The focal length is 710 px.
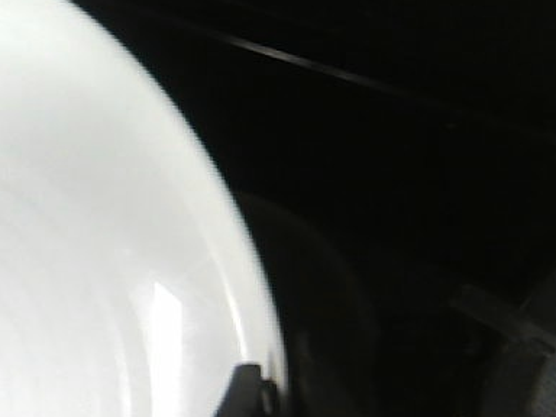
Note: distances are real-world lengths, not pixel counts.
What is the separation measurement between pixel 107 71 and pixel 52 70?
0.012m

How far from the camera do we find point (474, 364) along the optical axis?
0.705ft

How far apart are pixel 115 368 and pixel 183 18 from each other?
15.3 cm

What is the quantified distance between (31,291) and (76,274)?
0.010 meters

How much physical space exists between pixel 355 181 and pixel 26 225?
0.391 feet

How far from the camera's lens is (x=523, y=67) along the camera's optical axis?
22.9 centimetres

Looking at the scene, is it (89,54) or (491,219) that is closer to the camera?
(89,54)

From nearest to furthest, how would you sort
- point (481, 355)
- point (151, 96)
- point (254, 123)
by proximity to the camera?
point (151, 96)
point (481, 355)
point (254, 123)

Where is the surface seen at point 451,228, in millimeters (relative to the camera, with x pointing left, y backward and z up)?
(-54, -225, -6)

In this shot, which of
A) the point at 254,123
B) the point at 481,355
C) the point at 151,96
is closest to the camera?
the point at 151,96

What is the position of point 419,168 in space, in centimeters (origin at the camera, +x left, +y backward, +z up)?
(-4.5, -23.0, 1.3)

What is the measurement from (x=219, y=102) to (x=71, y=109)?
0.374ft

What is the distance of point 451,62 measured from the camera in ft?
0.767

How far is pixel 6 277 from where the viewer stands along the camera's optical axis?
0.465 feet

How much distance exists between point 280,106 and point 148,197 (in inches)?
4.62

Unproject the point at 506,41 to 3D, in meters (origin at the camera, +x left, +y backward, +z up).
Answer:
(-0.073, -0.232, 0.054)

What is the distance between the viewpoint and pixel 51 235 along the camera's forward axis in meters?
0.141

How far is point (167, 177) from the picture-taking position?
0.130m

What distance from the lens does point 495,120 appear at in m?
0.228

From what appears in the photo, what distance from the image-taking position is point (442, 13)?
9.33 inches

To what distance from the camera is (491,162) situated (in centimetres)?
22.6

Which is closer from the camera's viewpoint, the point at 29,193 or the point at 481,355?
the point at 29,193

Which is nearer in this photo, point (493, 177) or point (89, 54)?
point (89, 54)
